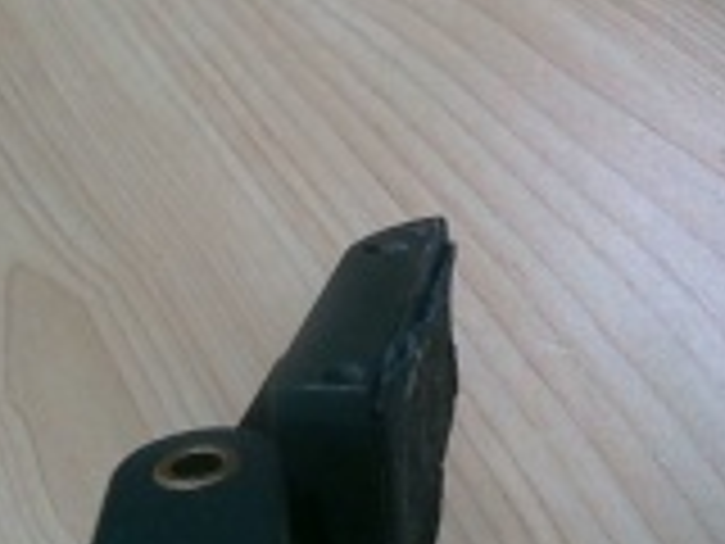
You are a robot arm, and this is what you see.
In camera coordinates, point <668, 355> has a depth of 16.2 centimetres.
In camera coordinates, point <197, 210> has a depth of 22.5 centimetres.
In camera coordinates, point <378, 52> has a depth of 22.4 centimetres.
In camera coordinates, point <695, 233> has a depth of 17.0 centimetres.
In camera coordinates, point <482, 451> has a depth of 16.9 centimetres.
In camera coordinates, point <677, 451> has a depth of 15.4 centimetres.
